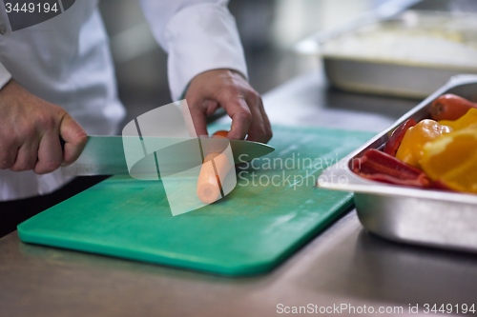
Input: Camera-wise, the pepper slice at column 389, row 170 or the chef's knife, which is closer?
Output: The pepper slice.
Input: Estimate depth: the green cutting board.
Output: ~82.3 cm.
Input: Give me the range from the camera to the jacket cuff at column 201, row 45.
Output: ~107.3 cm.
Input: how far behind point column 264, row 270, depth-wise, is point column 81, row 217?
Output: ~11.5 cm.
